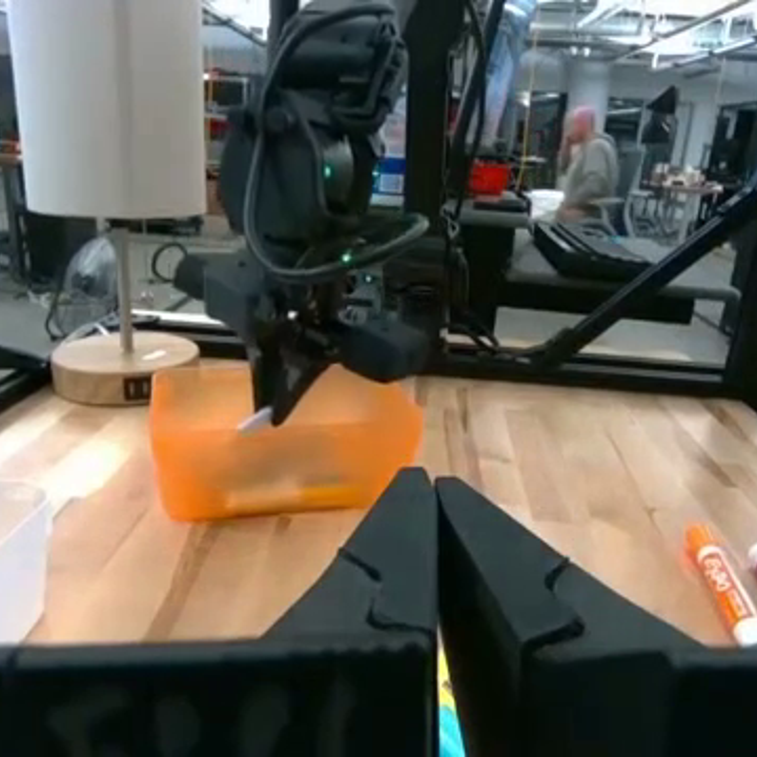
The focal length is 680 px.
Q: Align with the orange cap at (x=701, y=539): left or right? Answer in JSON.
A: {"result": "right"}
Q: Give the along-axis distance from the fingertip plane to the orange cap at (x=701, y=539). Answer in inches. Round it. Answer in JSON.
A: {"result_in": 10}
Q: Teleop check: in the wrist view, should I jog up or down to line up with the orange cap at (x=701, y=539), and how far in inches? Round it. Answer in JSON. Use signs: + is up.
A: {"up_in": -6}
